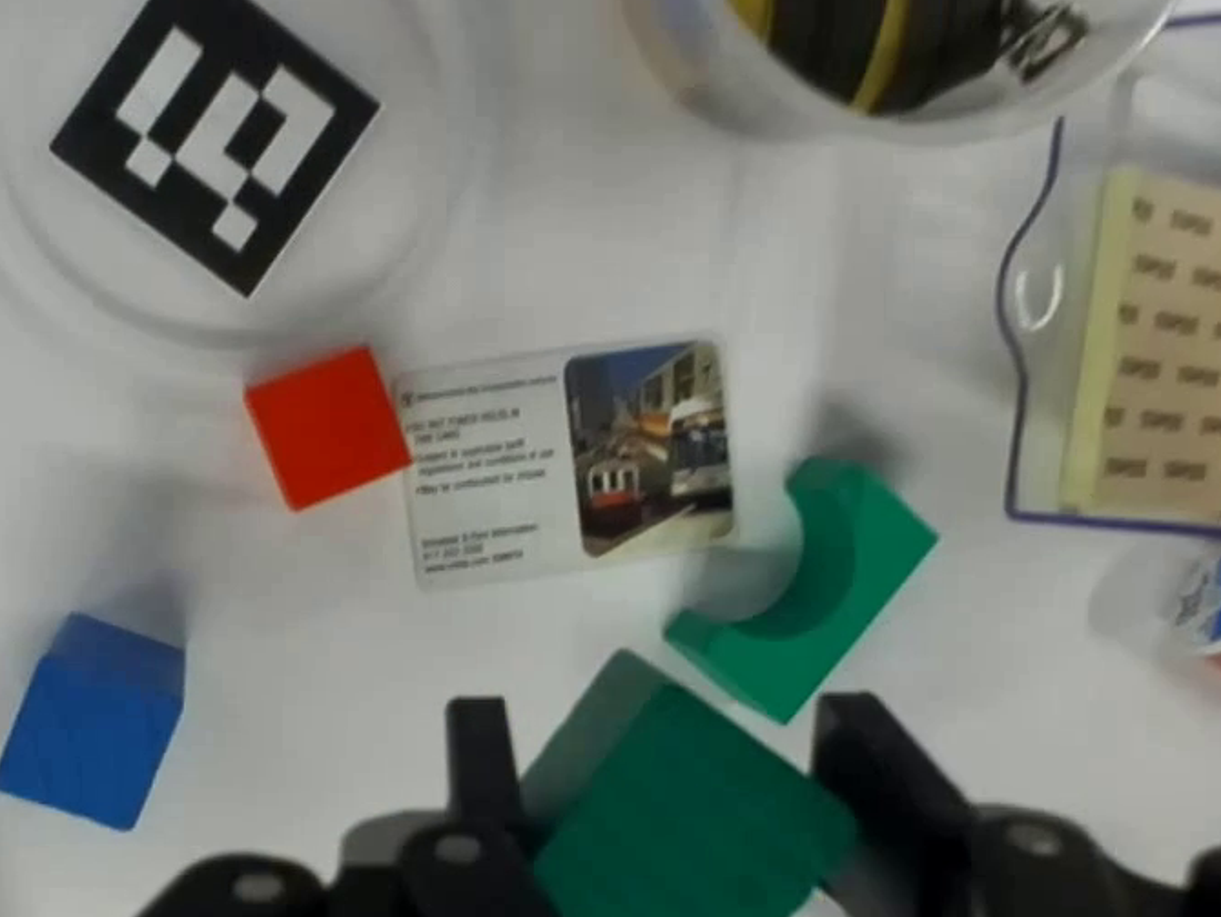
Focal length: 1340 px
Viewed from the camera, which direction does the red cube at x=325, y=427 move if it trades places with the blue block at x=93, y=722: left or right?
left
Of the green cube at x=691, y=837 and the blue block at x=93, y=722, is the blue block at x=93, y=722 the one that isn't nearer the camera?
yes
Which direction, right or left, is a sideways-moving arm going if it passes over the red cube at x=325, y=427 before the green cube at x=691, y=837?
right
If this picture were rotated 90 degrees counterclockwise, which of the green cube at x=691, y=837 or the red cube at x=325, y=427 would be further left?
the red cube
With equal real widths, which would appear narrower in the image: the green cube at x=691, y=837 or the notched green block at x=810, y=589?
the notched green block
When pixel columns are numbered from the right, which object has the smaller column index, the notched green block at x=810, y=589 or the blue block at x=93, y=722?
the notched green block
